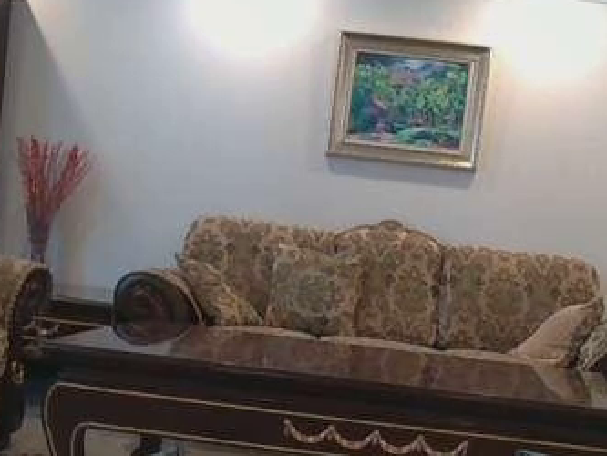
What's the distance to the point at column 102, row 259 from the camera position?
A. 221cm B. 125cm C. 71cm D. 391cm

D

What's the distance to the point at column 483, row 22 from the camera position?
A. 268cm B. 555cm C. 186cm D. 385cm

D

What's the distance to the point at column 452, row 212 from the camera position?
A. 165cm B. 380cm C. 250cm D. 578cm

B

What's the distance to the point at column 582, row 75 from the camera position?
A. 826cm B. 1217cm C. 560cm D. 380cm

D

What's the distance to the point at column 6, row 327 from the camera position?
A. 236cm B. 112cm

A

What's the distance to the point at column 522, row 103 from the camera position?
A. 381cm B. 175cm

A

